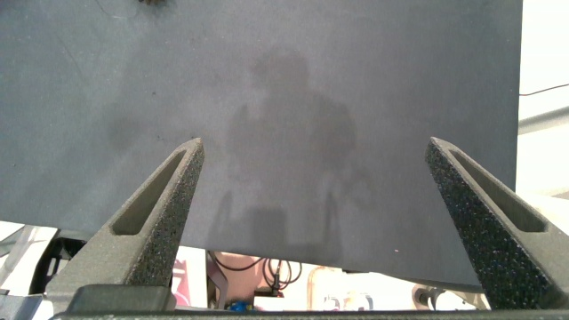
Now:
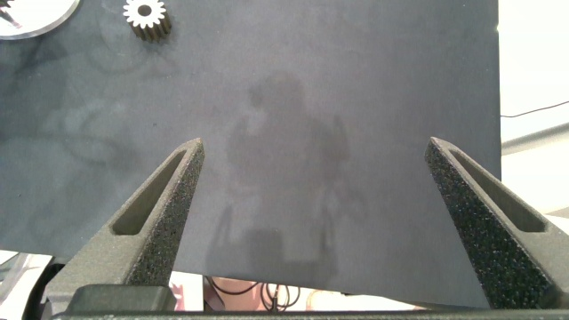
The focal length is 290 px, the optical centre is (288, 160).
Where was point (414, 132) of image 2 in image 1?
[427, 106]
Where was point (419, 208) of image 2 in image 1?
[429, 185]
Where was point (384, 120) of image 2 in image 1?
[396, 93]
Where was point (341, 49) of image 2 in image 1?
[353, 15]
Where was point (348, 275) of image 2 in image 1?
[354, 251]
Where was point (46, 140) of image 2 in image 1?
[40, 108]
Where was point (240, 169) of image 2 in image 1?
[243, 141]
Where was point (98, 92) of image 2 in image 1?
[93, 57]
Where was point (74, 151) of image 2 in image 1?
[69, 120]
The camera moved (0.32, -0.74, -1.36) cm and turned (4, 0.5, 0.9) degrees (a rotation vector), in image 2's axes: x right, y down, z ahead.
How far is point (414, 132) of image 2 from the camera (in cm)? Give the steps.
Match in image 1: (427, 106)
Lens distortion: small
Corrected for the turn = (427, 106) rotated by (-4, -0.5, -0.9) degrees = (422, 125)
Parallax in x = 422 - 414 = 8 px, too small to triangulate
Depth: about 34.4 cm
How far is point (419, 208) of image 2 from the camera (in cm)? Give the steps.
Match in image 1: (429, 185)
Lens distortion: small
Corrected for the turn = (429, 185) rotated by (-4, -0.5, -0.9) degrees = (428, 203)
Parallax in x = 428 - 419 = 9 px, too small to triangulate
Depth: about 32.7 cm
